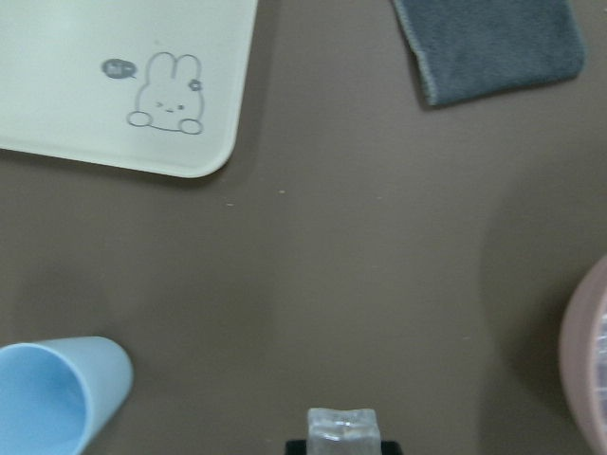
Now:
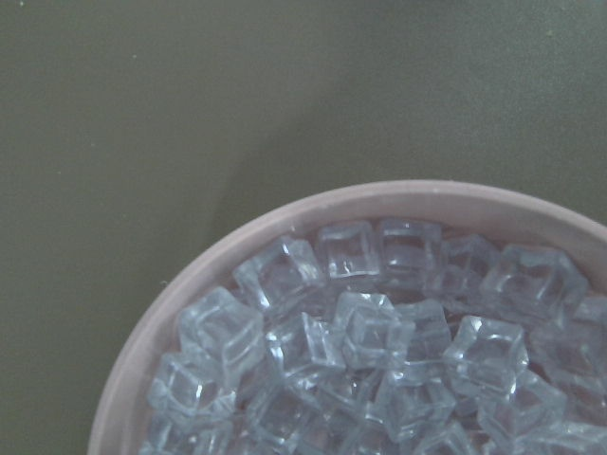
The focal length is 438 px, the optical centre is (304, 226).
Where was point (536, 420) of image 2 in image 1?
out of view
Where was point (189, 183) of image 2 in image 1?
[454, 267]
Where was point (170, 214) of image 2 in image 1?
[449, 293]
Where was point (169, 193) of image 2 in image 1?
[443, 279]
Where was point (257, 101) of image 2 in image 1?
[477, 197]
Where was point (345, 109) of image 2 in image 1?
[536, 180]
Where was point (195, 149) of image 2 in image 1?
[448, 242]
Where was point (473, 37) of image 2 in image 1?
[592, 110]
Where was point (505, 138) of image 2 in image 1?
out of view
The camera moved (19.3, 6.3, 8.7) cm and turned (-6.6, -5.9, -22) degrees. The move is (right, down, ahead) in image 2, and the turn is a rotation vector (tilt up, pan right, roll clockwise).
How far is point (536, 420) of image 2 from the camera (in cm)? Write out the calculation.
In image 1: out of view, so can't triangulate
Depth by eye ≈ 15.0 cm
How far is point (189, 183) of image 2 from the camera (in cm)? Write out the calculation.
In image 1: (454, 267)
Lens distortion: small
With the camera's turn undone = (454, 267) rotated by (6.6, 5.9, 22) degrees = (485, 282)
Disparity in x = 485 - 189 = 296 px
Pixels from centre = 485 - 304 = 181 px
Depth = (focal length * move right - pixels from centre * move ahead) / disparity = (438 * 19.3 - 181 * 8.7) / 296 = (8453.4 - 1574.7) / 296 = 6878.7 / 296 = 23.2 cm
